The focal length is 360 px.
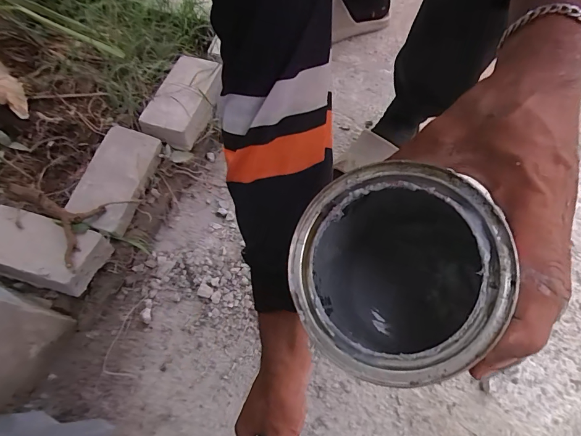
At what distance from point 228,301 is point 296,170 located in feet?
1.186

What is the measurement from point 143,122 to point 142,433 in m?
0.490

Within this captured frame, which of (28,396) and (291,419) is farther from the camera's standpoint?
(28,396)

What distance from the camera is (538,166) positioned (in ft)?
0.570

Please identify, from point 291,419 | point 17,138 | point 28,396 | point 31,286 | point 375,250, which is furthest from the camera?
point 17,138

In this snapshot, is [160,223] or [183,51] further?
[183,51]

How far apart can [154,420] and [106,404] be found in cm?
7.9

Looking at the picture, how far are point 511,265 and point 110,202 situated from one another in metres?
0.577

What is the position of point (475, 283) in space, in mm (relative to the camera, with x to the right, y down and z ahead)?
(127, 45, 247)

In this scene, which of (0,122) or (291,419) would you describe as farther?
(0,122)

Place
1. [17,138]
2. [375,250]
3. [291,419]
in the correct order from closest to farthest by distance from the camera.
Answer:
1. [375,250]
2. [291,419]
3. [17,138]

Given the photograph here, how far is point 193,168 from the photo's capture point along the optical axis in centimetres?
67.5

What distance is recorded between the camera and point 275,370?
337mm

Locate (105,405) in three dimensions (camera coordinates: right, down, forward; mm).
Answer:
(-271, 275, 525)

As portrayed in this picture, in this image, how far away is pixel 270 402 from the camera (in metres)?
0.335

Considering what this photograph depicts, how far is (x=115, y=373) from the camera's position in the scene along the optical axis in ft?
1.764

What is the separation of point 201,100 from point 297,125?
444 millimetres

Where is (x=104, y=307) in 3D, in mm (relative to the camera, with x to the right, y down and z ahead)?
(-296, 143, 569)

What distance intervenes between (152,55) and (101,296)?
0.464 metres

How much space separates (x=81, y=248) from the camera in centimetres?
53.0

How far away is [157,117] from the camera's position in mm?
632

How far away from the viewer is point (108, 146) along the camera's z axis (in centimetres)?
60.4

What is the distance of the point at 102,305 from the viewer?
566 millimetres
